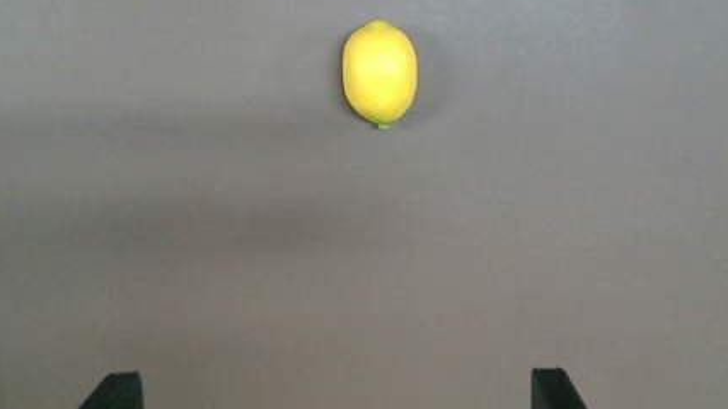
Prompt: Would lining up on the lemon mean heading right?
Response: Yes

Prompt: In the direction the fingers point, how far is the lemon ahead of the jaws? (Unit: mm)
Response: 387 millimeters

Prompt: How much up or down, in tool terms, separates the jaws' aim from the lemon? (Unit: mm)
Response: Up: 84 millimeters

